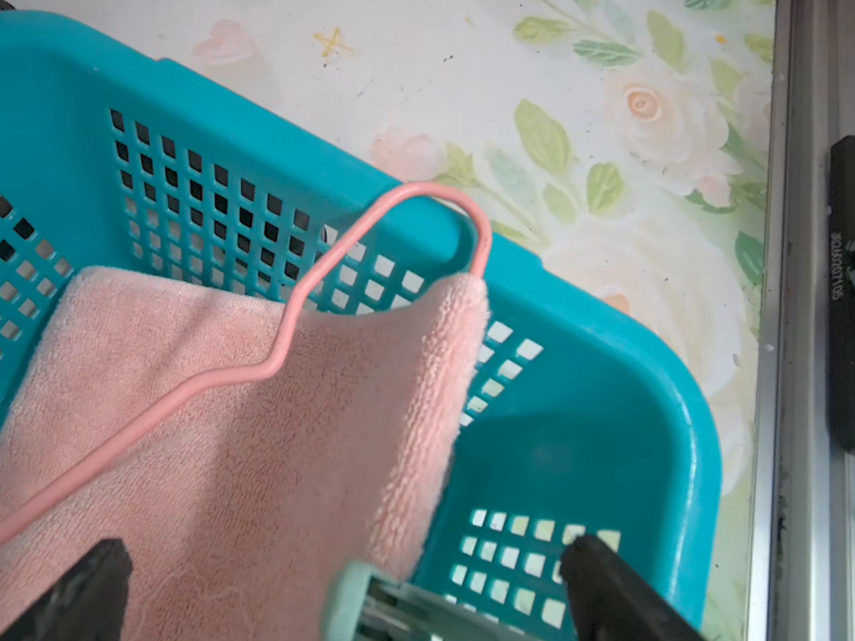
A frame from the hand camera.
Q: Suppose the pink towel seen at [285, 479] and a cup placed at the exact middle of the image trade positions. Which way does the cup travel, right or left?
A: Left.
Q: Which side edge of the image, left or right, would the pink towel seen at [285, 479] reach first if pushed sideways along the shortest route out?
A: Left.
